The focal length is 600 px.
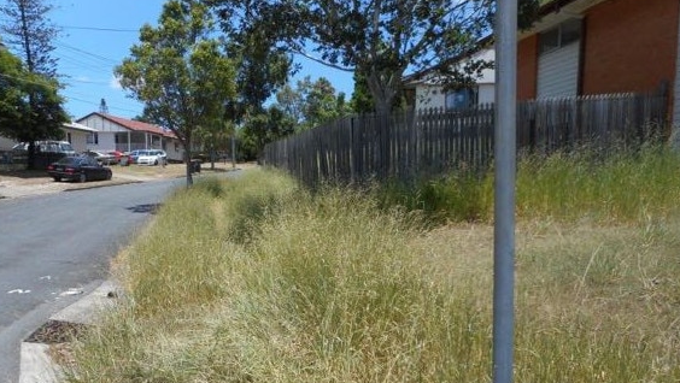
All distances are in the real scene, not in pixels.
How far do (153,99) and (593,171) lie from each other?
14002 millimetres

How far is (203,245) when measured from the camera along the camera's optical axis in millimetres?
6798

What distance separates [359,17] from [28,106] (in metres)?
32.3

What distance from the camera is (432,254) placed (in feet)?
15.7

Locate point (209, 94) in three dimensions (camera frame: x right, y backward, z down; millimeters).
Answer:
(-4043, -18512, -2998)

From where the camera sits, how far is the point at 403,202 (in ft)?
25.3

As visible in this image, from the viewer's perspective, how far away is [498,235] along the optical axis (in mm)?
1894

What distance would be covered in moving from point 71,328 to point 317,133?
8.78 metres

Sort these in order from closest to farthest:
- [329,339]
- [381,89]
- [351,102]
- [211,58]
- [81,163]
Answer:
[329,339], [381,89], [211,58], [81,163], [351,102]

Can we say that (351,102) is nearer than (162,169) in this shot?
Yes

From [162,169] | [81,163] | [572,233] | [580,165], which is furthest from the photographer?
[162,169]

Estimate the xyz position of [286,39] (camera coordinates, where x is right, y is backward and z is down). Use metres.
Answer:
(-0.89, -9.93, -2.52)

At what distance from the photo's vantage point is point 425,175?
8882 mm

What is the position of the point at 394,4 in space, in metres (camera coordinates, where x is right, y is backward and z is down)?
(0.84, -9.22, -2.87)

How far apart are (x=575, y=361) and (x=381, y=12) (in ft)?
24.3

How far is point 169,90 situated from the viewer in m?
18.4

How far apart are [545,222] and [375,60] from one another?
13.6 feet

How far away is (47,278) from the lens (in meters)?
8.10

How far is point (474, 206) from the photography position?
24.3 ft

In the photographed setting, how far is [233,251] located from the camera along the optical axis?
21.1 ft

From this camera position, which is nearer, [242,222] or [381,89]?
[242,222]

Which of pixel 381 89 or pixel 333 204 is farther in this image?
pixel 381 89

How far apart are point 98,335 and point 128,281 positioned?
2.37 m
